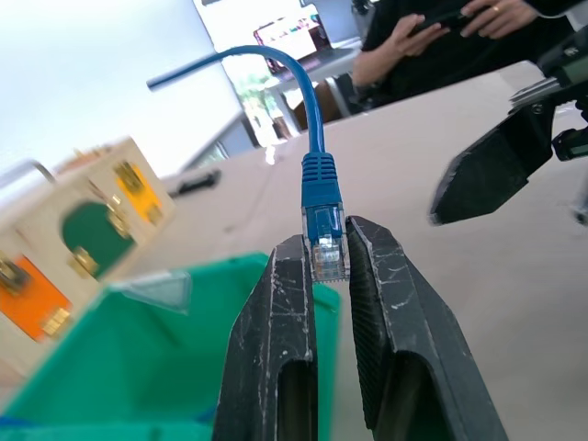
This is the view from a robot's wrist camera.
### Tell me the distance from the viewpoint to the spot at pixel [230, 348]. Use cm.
6.2 cm

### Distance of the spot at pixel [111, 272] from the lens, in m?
0.430 m

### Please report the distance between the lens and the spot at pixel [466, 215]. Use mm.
153 mm

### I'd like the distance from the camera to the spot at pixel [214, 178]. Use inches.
24.3 in

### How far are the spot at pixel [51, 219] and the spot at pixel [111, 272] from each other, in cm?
9.1 cm

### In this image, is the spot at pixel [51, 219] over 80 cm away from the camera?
no

